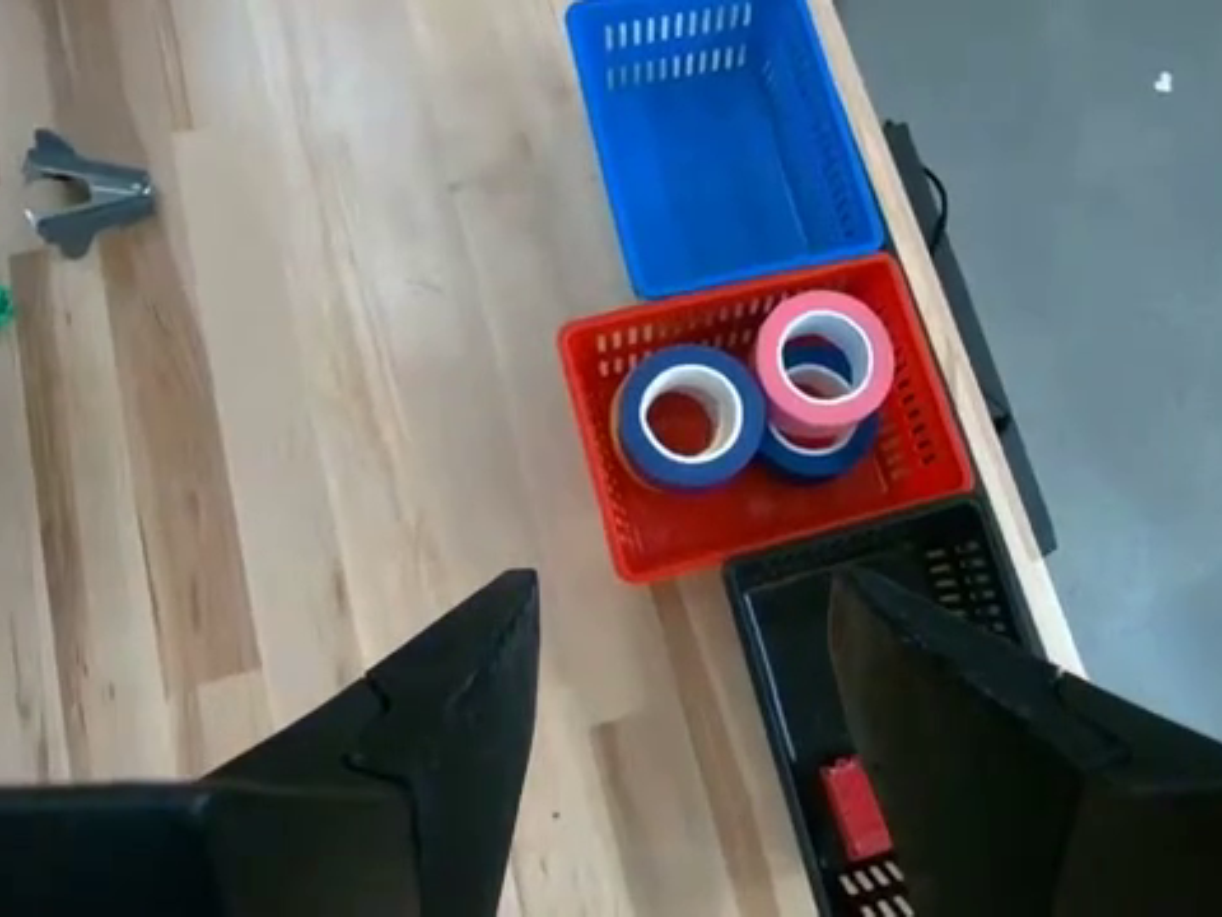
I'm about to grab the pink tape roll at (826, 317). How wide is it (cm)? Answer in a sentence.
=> To grasp the pink tape roll at (826, 317), the gripper must open about 6.1 cm.
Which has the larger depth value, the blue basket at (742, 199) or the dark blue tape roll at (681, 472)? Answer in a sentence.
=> Of the blue basket at (742, 199) and the dark blue tape roll at (681, 472), the one sitting further away is the blue basket.
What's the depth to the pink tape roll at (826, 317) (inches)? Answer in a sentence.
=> Measured from the camera, the pink tape roll at (826, 317) is 14.2 in away.
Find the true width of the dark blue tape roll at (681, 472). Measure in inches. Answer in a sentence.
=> The true width of the dark blue tape roll at (681, 472) is 2.5 in.
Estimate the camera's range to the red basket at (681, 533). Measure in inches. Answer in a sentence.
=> The distance between the lens and the red basket at (681, 533) is 15.2 in.
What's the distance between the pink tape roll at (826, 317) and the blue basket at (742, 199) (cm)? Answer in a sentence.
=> The estimated distance from the blue basket at (742, 199) to the pink tape roll at (826, 317) is 10.0 cm.
